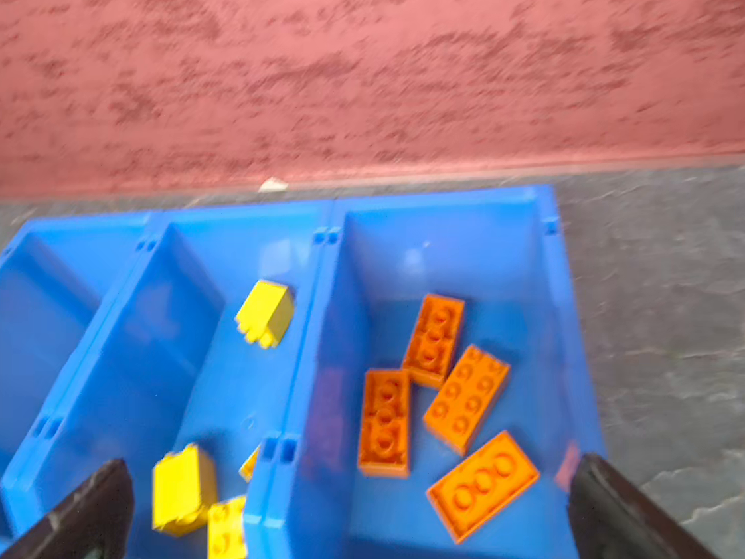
Which direction should a lid resting on the oblong orange lego at pixel [385, 401] be shifted in the image to cover the yellow cube at pixel [226, 542] instead, right or left?
Answer:
Left.
Once the photo is flipped left to right, which side of the frame holds the yellow cube at pixel [226, 542], right or left?
Answer:
Right.
Should I advise someone starting from the yellow lego at pixel [186, 492] to search to the left in the image for the oblong orange lego at pixel [385, 401]?
Answer:
No.
Which has fewer pixel columns between it and the image's right edge: the yellow lego at pixel [186, 492] or the orange brick at pixel [492, 479]?
Answer:
The orange brick.
